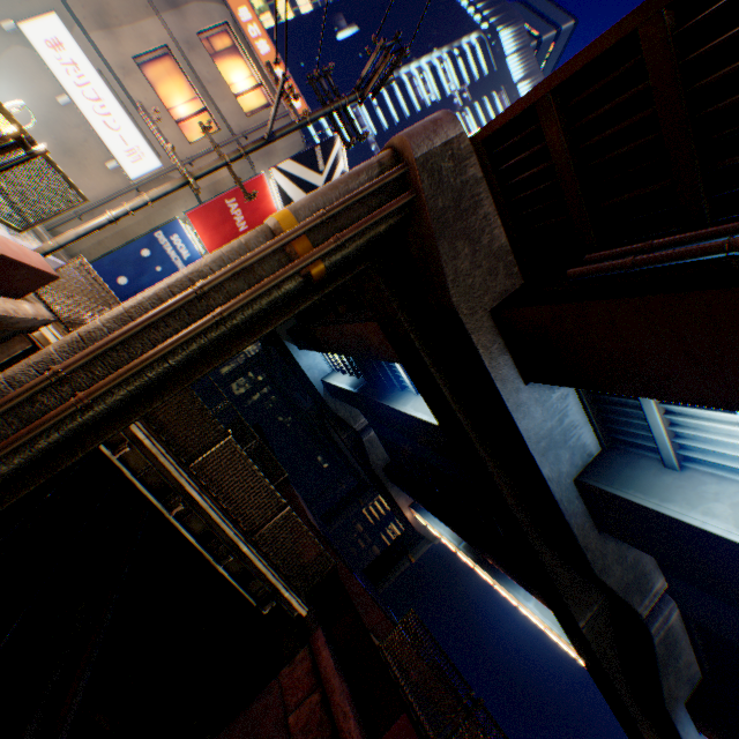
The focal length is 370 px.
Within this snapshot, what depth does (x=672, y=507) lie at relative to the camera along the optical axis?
26.7 feet

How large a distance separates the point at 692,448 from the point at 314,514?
29.2 meters

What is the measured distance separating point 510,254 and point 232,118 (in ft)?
51.0

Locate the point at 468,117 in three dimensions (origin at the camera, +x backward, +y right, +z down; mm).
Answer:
(-54000, 14428, -36872)

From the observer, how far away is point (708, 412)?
7520mm

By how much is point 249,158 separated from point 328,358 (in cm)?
1766

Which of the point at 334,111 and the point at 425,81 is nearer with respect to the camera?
the point at 334,111

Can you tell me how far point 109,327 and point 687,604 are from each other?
1901 cm

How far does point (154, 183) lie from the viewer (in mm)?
16078

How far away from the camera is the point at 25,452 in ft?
19.7

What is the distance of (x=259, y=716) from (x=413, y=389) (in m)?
14.2

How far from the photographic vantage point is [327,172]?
20.4 m

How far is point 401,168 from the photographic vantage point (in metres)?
7.75

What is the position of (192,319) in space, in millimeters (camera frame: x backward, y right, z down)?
(-6785, -3255, -922)

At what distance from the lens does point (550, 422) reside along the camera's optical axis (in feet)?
31.6

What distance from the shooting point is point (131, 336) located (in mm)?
6148

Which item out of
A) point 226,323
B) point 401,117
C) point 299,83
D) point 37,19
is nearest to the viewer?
point 226,323

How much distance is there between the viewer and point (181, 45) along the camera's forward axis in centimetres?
1606

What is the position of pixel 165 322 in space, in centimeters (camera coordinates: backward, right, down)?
(-662, -365, -84)

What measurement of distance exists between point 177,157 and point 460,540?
107 ft

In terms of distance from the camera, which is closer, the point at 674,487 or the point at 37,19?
the point at 674,487

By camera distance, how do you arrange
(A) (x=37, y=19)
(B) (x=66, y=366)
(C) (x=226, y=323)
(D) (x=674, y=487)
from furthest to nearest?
(A) (x=37, y=19) > (D) (x=674, y=487) > (C) (x=226, y=323) > (B) (x=66, y=366)

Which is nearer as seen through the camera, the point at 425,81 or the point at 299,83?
the point at 299,83
